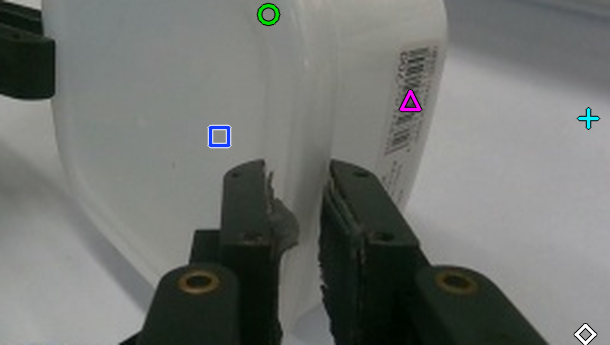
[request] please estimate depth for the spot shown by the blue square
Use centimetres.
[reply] 12.8 centimeters.
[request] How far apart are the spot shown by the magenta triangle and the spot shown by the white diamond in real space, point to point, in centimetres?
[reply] 9.5 centimeters.
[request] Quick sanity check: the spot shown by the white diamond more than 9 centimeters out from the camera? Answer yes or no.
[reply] Yes.
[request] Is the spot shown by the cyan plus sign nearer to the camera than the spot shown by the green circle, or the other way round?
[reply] The spot shown by the green circle.
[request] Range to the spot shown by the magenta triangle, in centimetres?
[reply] 13.8 centimeters.
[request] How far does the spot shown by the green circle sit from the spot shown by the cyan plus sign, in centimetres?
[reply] 16.4 centimeters.
